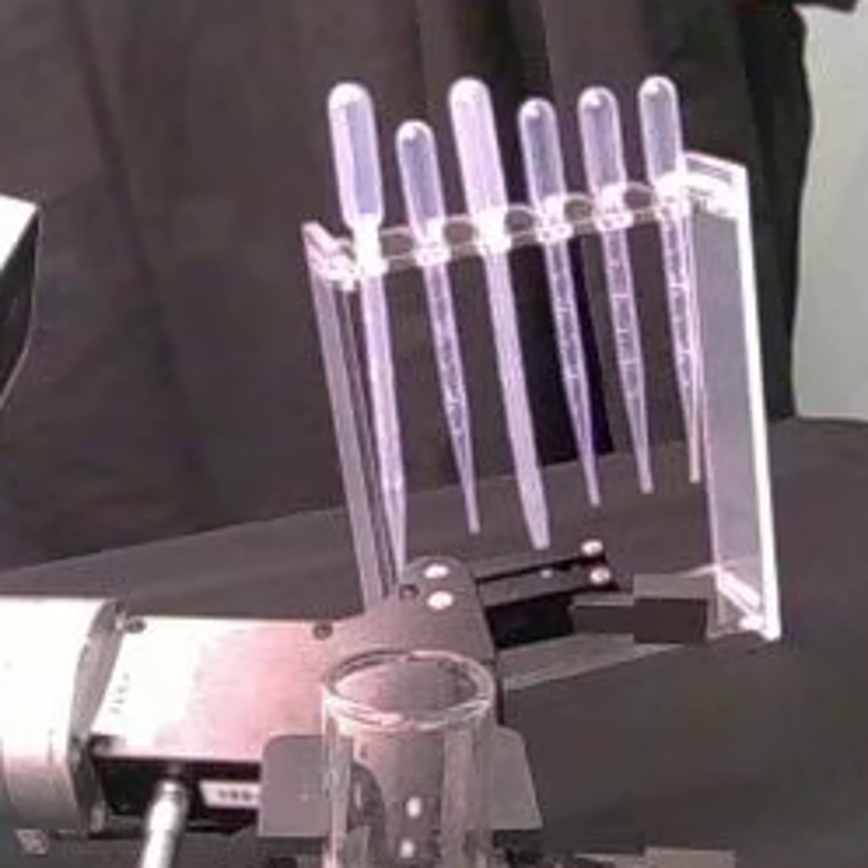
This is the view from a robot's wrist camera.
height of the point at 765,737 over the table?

0.000 meters.

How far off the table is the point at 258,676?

0.132 meters.

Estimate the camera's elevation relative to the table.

0.306 meters.

